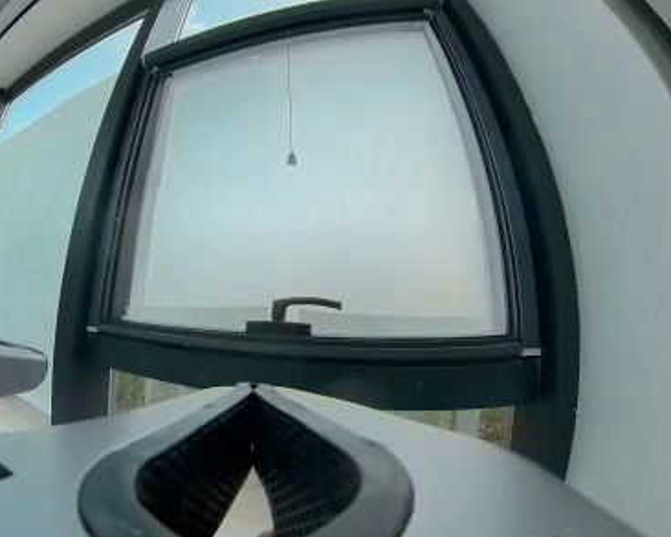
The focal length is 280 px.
For this image, determine the depth of the spot at pixel 129,11. Give it in centimeters. Just the number.
76.3
Based on this photo, what's the distance between the spot at pixel 98,321 and the spot at pixel 129,11? Give it in centimeters. Just the number.
148.4
Is it more than 24 cm from the camera to the spot at pixel 0,279? (yes/no)
yes
Depth of the spot at pixel 132,281 from the viewer? Give it in centimeters. Just the number.
53.0
What depth does the camera see the spot at pixel 98,321 at? Give it in centimeters. Just the number.
44.0
Farther one, the spot at pixel 373,367 or the spot at pixel 343,290?
spot at pixel 343,290
So how far away from us is the spot at pixel 389,198 in this picture? Give it in centimeters. Just the number.
54.1
